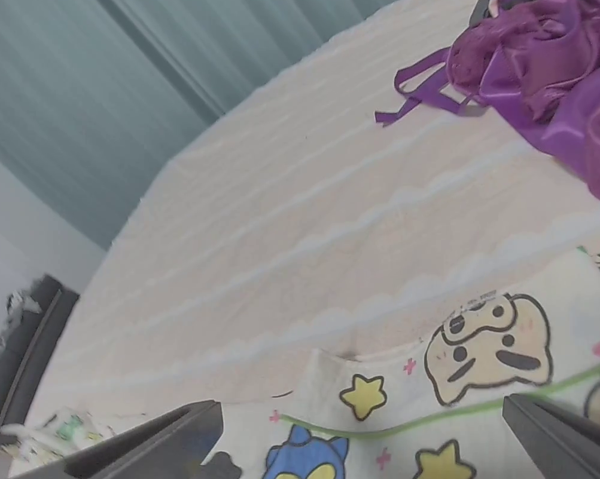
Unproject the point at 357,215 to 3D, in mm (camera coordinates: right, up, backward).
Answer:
(42, 18, -225)

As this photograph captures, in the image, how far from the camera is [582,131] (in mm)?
111

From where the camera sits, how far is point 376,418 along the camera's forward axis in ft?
0.398

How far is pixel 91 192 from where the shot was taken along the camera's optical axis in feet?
6.308

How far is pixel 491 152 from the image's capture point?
0.177 m

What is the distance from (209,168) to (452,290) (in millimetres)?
648

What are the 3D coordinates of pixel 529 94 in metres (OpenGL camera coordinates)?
(0.145, 0.098, -0.156)

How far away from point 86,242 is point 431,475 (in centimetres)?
278.1

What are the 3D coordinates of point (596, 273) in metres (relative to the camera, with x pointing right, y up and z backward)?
(0.115, -0.013, -0.087)

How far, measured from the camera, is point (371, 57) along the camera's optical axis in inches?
19.78

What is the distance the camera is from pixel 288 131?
48.7cm

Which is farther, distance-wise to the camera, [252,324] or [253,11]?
[253,11]

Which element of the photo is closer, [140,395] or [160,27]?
[140,395]

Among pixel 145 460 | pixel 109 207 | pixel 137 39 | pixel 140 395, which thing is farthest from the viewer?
pixel 109 207

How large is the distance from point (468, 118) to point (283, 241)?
0.605ft

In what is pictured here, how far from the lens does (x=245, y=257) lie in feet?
0.973

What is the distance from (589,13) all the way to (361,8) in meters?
1.288

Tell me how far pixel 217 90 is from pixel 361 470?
160.7 centimetres

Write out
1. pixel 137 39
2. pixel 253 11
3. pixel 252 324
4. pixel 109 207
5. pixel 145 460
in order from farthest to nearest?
pixel 109 207, pixel 137 39, pixel 253 11, pixel 252 324, pixel 145 460

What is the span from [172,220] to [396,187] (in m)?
0.505

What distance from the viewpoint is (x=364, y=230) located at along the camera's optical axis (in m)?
0.208

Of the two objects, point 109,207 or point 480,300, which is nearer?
point 480,300

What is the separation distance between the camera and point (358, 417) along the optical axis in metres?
0.127
